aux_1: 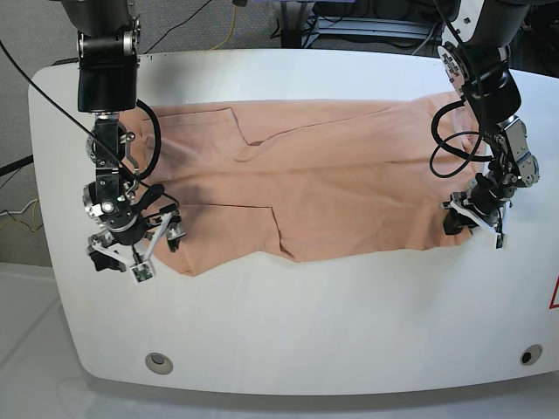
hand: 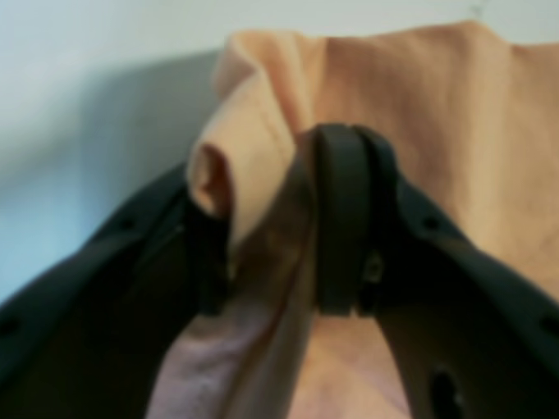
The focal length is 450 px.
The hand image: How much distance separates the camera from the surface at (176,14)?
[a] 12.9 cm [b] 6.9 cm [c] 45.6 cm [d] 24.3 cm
[a] 12.9 cm
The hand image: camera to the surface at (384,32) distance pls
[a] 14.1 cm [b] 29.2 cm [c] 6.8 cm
[a] 14.1 cm
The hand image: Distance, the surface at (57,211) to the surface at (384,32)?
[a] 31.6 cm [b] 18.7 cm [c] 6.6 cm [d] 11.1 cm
[d] 11.1 cm
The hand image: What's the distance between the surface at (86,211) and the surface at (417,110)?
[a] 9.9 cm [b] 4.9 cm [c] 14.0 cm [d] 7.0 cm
[a] 9.9 cm
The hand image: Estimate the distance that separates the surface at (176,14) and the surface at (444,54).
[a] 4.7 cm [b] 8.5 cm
[b] 8.5 cm
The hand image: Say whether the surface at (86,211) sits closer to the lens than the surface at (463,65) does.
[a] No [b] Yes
[b] Yes
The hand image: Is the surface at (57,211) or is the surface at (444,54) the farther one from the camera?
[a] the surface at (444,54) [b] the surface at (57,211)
[a] the surface at (444,54)
